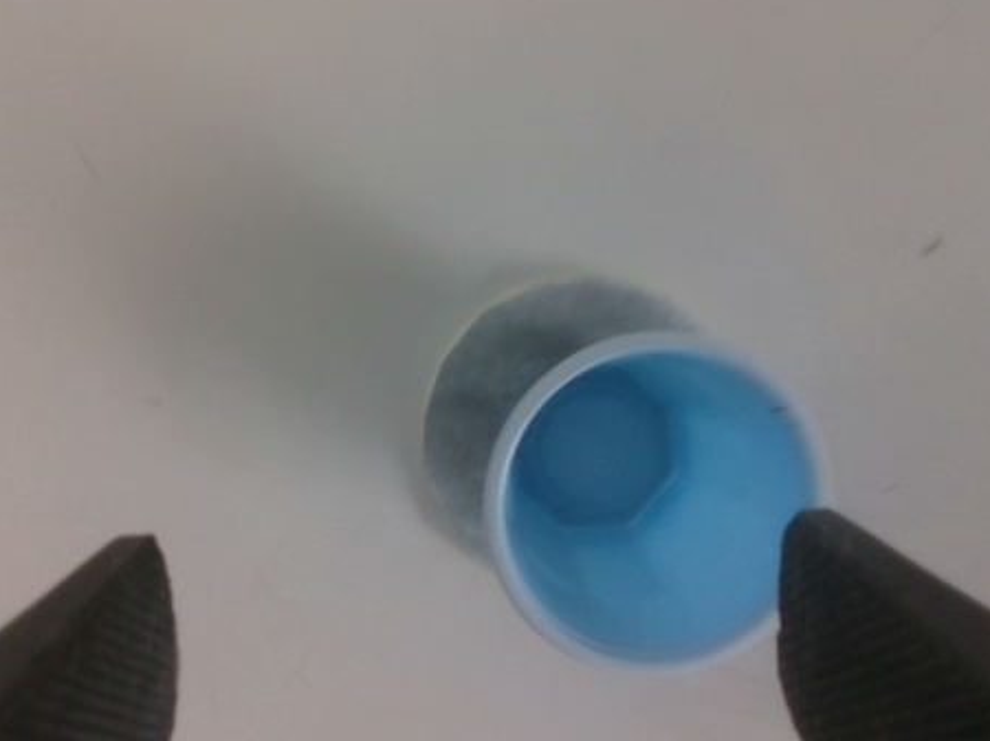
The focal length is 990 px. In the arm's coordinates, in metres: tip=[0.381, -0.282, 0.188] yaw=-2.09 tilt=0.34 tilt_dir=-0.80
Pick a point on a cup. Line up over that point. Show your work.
Cup: at (656, 498)
Going straight down, the gripper lands at: (416, 436)
Offset right in the picture ≈ 0.063 m
Offset up in the picture ≈ -0.017 m
Picture right, in the arm's axes = (cos(yaw), sin(yaw)) = (cos(-2.09), sin(-2.09)) = (-0.496, -0.868)
Picture up, in the arm's axes = (-sin(yaw), cos(yaw)) = (0.868, -0.496)
Move = offset right × picture right + offset up × picture up = 0.063 × (-0.496, -0.868) + (-0.017) × (0.868, -0.496) = (-0.046, -0.046) m
Target = tip + move = (0.381, -0.282) + (-0.046, -0.046) = (0.335, -0.328) m
Distance to move = √((-0.046)² + (-0.046)²) = 0.065 m
Lined up before moving (within 0.02 m)? 0.065 ≥ 0.02, so no
